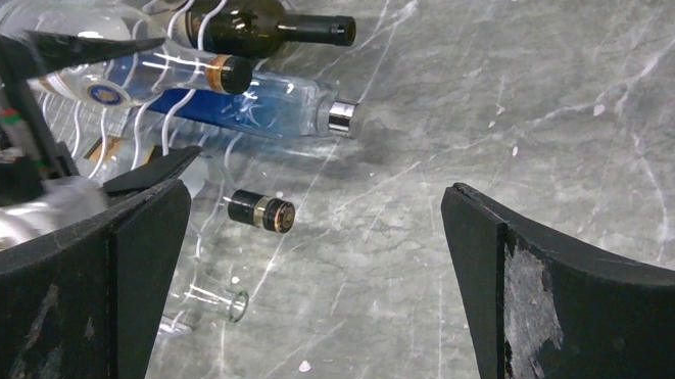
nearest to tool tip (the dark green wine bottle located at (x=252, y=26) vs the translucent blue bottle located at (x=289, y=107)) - The translucent blue bottle
